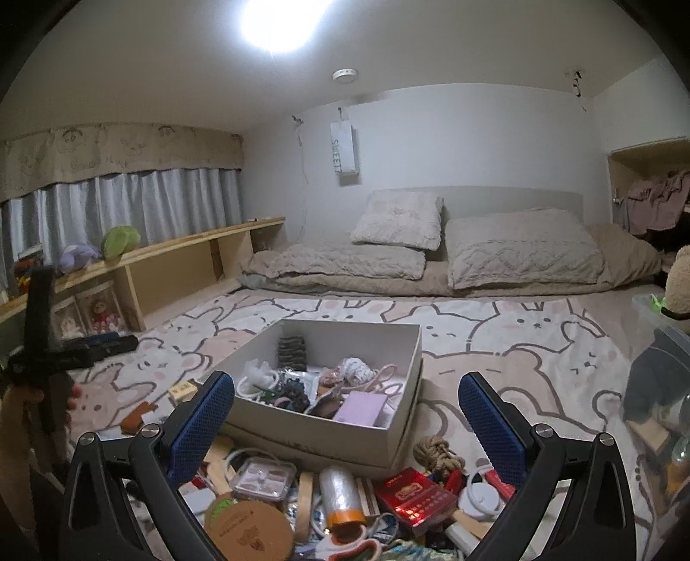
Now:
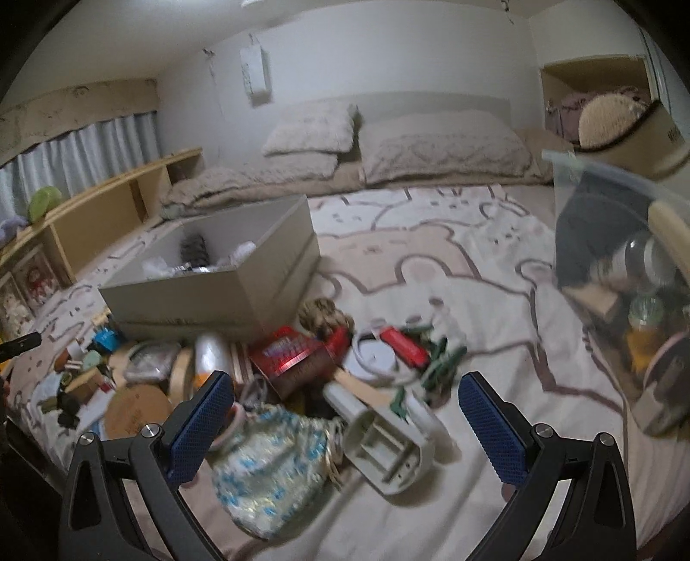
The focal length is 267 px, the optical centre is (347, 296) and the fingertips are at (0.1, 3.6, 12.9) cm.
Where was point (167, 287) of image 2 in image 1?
[296, 419]
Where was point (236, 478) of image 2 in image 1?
out of view
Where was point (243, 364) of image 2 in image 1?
[369, 498]
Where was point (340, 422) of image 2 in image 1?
[461, 553]
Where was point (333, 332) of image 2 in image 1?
[450, 474]
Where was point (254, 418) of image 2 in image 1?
[386, 549]
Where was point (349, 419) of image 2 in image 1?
[467, 551]
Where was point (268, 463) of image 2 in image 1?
out of view
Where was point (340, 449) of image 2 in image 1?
out of view
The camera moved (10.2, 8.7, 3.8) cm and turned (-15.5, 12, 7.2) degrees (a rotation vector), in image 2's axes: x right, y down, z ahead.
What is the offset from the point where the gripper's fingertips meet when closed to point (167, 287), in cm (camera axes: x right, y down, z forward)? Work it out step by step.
Match in image 1: (296, 419)
Lens distortion: too large to triangulate
Depth by eye: about 25.8 cm
Right of the camera: about -21.0 cm
Down from the camera: about -1.0 cm
Offset = (right, down, depth) - fingertips = (-21.0, -1.0, 25.8) - (0.1, 3.6, 12.9) = (-21.1, -4.6, 12.9) cm
Is that point where the fingertips would close? no
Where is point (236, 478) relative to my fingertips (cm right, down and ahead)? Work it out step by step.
Match in image 1: out of view, so can't triangulate
Depth by eye: about 15.6 cm
Right of the camera: about -8.5 cm
Down from the camera: about 14.0 cm
Offset = (right, down, depth) - fingertips = (-8.5, 14.0, 15.6) - (0.1, 3.6, 12.9) = (-8.6, 10.4, 2.7) cm
Is that point where the fingertips would close? no
